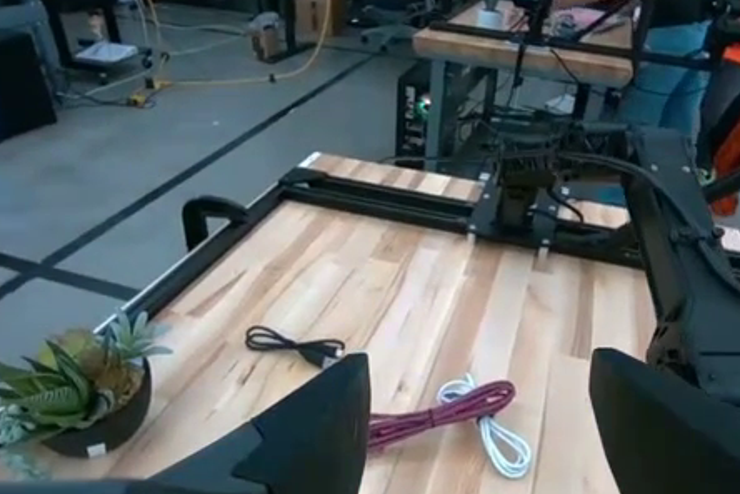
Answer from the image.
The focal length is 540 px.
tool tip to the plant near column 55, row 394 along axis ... 9.6 in
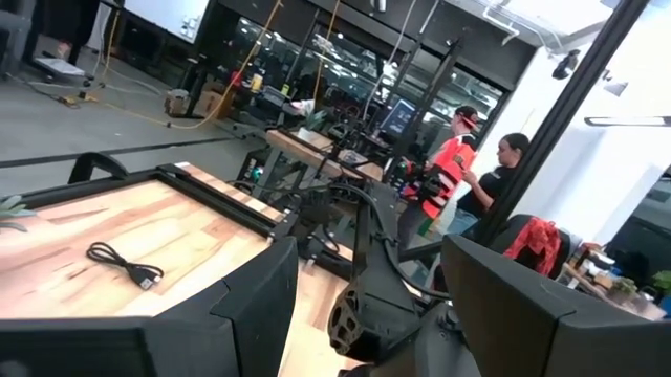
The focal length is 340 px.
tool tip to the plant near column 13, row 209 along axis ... 9.5 in
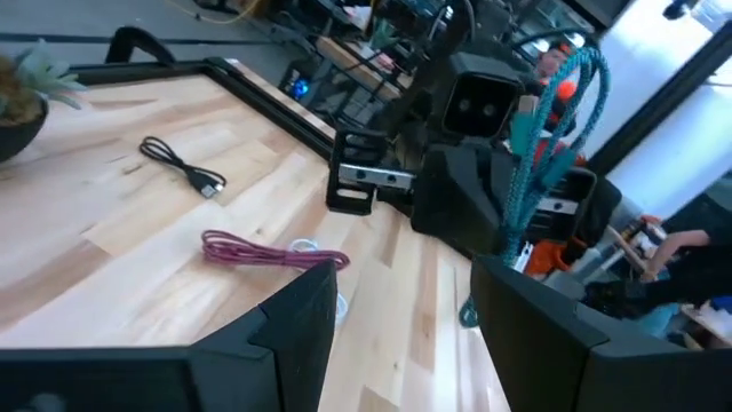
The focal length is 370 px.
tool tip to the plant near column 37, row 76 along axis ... 9.0 in
